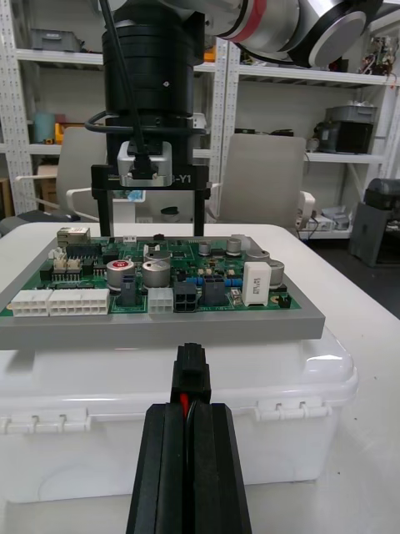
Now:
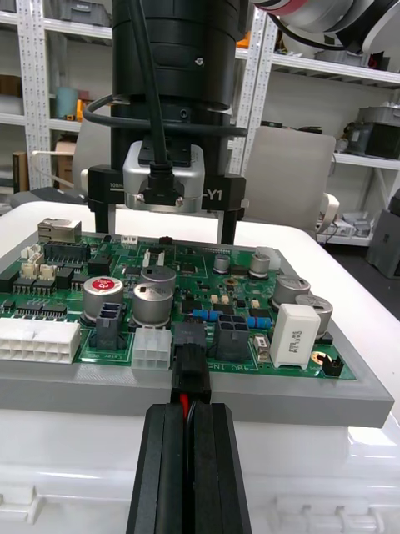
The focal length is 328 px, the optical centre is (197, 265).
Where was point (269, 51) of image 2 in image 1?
[235, 62]
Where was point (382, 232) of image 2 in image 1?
[360, 223]
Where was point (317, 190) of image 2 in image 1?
[293, 189]
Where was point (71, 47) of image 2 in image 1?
[44, 74]
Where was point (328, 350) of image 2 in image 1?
[284, 295]
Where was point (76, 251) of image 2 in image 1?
[91, 249]
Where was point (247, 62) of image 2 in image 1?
[215, 75]
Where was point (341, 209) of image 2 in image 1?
[319, 204]
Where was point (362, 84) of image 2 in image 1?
[325, 86]
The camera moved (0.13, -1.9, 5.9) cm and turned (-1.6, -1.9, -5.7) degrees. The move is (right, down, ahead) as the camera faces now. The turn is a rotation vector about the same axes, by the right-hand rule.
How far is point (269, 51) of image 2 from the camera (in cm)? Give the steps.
In image 1: (235, 62)
Lens distortion: small
Without the rotation = (235, 62) rotated by (1.6, 1.9, 5.7) degrees = (268, 53)
Shift in y = 53 - 51 = 2 px, too small to triangulate
Depth by eye ≈ 204.1 cm
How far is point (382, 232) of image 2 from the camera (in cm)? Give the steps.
In image 1: (360, 223)
Lens distortion: small
Without the rotation = (360, 223) rotated by (1.6, 1.9, 5.7) degrees = (378, 230)
Shift in x = 378 - 382 = -4 px, too small to triangulate
Depth by eye ≈ 259.3 cm
